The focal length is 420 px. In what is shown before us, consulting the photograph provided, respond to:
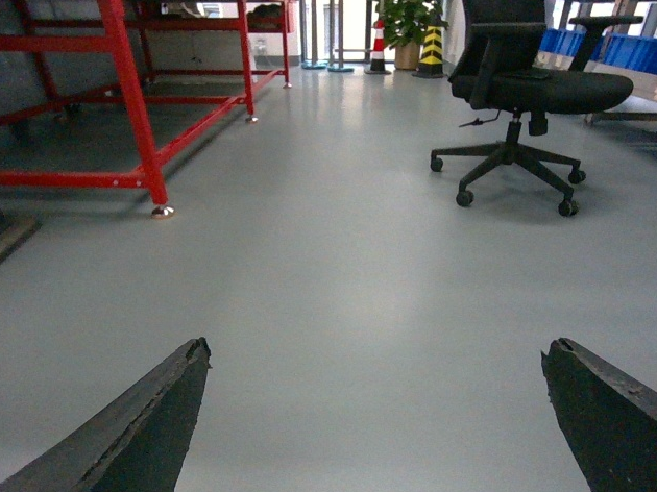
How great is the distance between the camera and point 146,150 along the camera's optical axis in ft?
4.56

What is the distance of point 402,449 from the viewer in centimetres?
70.4

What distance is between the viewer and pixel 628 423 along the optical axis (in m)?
0.07

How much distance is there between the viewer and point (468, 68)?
5.196 feet

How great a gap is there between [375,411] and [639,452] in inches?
29.77

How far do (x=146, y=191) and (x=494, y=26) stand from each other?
1.42 m

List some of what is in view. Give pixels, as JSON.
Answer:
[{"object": "potted plant", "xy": [404, 20]}]

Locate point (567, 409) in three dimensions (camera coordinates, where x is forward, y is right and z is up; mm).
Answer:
(88, 52, -36)

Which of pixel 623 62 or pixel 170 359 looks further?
pixel 623 62

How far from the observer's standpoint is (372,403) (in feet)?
2.58

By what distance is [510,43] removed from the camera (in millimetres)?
1519

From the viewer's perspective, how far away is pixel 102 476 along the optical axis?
0.07 m

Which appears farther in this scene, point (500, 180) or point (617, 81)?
point (500, 180)

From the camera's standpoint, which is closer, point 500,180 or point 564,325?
point 564,325

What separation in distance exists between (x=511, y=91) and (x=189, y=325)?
1257 mm

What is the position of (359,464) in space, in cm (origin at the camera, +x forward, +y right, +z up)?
(68.2, 5.1, -36.4)

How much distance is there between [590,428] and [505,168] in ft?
6.81

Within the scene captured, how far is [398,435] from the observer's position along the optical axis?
728 mm
